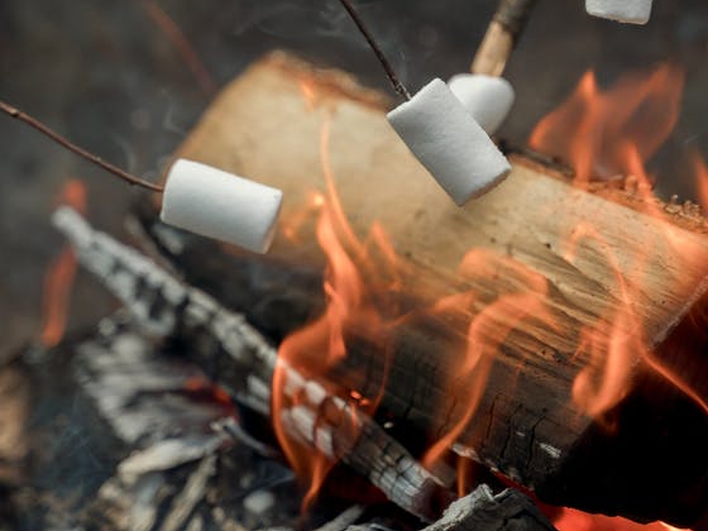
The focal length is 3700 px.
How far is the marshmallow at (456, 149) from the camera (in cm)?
95.3
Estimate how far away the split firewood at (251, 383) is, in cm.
102.2
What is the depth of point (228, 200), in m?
0.973
